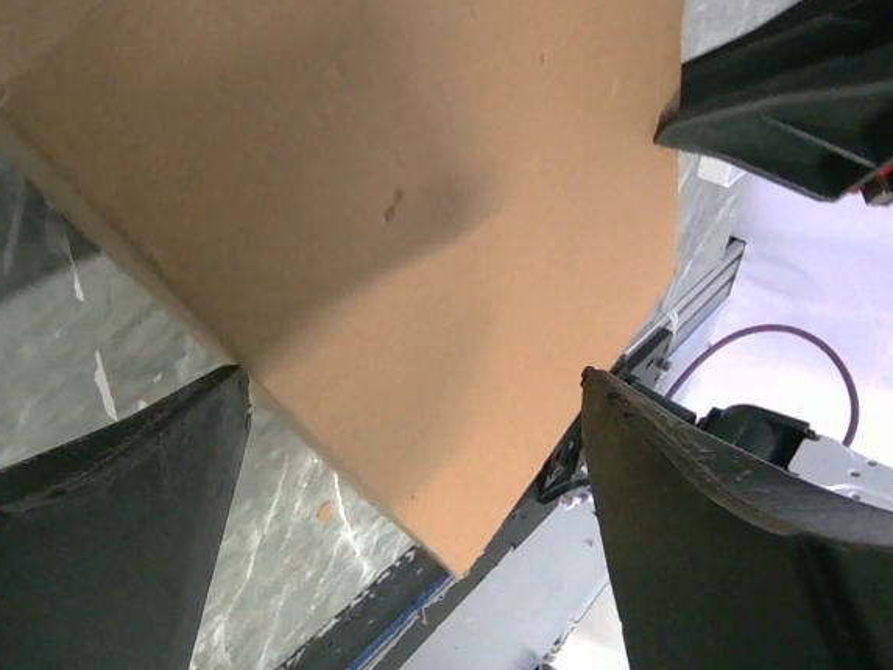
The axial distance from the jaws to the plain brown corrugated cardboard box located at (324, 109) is 2.9 centimeters.
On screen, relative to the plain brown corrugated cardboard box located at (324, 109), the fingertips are lower.
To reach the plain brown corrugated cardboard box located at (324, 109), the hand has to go left.
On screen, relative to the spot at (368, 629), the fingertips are higher.
